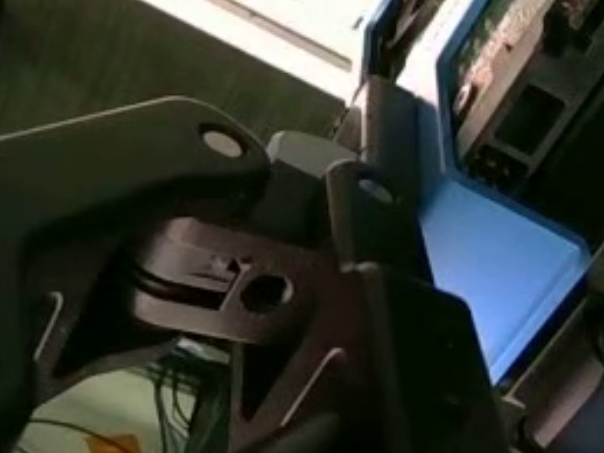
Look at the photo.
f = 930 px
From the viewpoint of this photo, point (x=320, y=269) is 108 mm away.
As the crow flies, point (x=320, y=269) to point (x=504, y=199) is 32 mm.
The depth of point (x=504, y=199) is 125 mm.
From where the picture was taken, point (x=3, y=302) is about 77 mm away.
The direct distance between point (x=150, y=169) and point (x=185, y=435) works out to 1443 mm.
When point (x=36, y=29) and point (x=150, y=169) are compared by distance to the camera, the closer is point (x=150, y=169).
